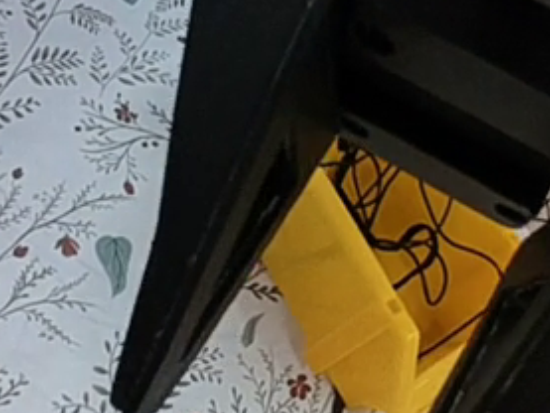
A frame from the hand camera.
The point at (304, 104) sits 4.7 in from the camera.
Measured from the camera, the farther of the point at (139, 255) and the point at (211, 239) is the point at (139, 255).
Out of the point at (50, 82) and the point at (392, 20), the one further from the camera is the point at (50, 82).
